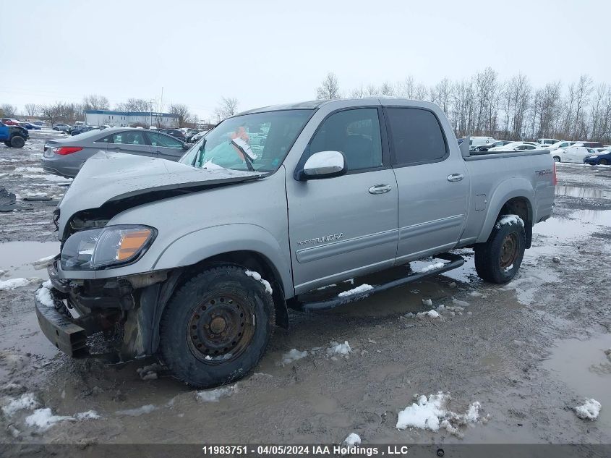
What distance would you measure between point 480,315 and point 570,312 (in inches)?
37.0

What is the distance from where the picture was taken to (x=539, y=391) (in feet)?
10.4

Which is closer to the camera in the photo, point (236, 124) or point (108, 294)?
point (108, 294)

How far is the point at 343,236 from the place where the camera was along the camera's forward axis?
366 cm

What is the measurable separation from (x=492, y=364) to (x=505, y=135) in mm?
83341

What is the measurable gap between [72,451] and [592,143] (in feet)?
149

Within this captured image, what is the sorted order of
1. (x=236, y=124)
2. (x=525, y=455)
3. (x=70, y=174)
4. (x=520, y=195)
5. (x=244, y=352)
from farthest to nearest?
(x=70, y=174) → (x=520, y=195) → (x=236, y=124) → (x=244, y=352) → (x=525, y=455)

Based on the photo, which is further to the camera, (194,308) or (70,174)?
(70,174)

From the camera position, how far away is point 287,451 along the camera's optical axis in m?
2.53

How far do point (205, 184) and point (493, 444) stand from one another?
2.29 metres

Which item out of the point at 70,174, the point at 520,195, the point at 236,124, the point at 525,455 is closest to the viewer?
the point at 525,455

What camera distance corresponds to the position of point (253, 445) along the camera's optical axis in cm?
258

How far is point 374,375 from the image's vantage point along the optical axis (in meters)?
3.35

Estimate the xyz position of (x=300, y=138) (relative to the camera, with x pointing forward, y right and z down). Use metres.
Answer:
(3.61, -0.04, -0.70)

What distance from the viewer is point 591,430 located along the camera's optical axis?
2740 mm

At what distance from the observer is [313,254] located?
3512 millimetres

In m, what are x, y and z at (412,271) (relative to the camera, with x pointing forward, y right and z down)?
(5.89, 1.35, 0.54)

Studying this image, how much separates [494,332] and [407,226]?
122cm

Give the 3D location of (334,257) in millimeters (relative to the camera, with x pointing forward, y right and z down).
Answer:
(3658, 227, 227)

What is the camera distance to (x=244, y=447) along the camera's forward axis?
2562 millimetres

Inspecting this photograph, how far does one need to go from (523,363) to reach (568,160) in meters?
36.9

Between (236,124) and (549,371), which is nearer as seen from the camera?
(549,371)

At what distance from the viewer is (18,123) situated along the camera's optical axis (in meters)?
55.2
